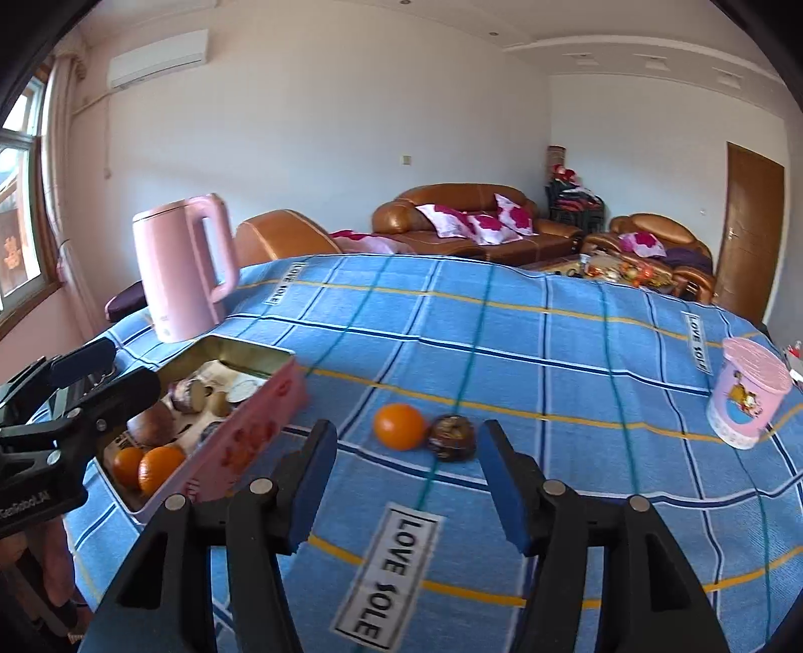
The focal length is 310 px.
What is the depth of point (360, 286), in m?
0.429
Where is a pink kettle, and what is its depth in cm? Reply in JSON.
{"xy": [183, 266], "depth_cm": 36.2}
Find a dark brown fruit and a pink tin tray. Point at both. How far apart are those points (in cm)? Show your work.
Dark brown fruit: at (452, 436), depth ≈ 21.0 cm
Pink tin tray: at (261, 417), depth ≈ 22.1 cm
Difference across the image ≈ 14.7 cm
Depth difference = 22.1 − 21.0 = 1.1 cm
Total distance = √(difference across the image² + depth difference²) = √(14.7² + 1.1²) = 14.7 cm
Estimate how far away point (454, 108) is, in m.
2.434
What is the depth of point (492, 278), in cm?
39.0
